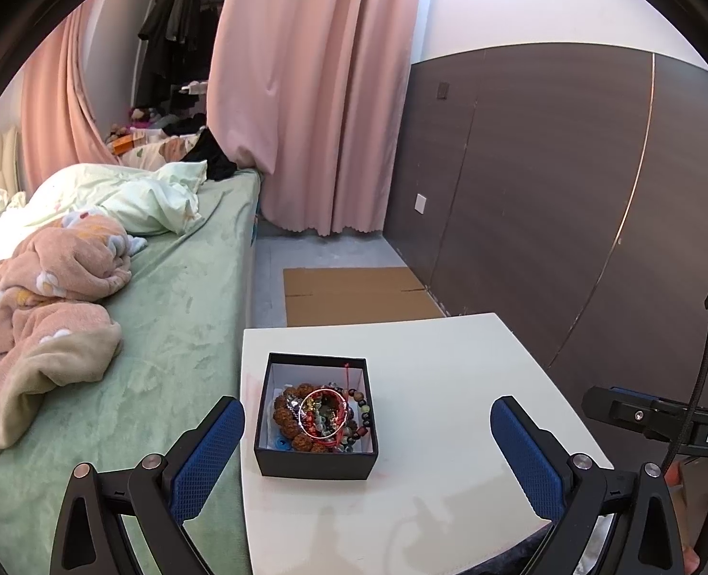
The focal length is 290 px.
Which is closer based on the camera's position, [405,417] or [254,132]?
[405,417]

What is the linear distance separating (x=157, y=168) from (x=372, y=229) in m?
1.346

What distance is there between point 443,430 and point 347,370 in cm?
12.8

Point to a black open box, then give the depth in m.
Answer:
(316, 463), 0.207 m

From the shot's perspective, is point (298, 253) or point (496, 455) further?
point (298, 253)

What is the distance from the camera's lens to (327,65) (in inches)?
46.77

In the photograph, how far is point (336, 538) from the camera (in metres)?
0.178

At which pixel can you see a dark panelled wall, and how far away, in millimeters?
(555, 195), 651 millimeters

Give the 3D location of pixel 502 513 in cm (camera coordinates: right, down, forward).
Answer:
(14.3, 21.6, 19.5)

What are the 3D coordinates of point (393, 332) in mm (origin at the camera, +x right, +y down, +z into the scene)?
(58, 66, 427)

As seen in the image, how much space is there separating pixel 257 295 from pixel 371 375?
0.956 m

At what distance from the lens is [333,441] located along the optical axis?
0.763 ft

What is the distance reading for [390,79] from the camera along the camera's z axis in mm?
1277

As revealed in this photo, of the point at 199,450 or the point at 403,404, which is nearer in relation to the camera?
the point at 199,450

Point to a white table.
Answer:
[450,410]

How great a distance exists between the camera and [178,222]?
605 mm

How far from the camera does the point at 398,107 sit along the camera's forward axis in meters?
1.420

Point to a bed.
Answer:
(172, 324)

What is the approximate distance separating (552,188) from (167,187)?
1.023 metres

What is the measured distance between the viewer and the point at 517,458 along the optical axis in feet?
0.239

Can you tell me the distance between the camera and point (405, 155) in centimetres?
151.9
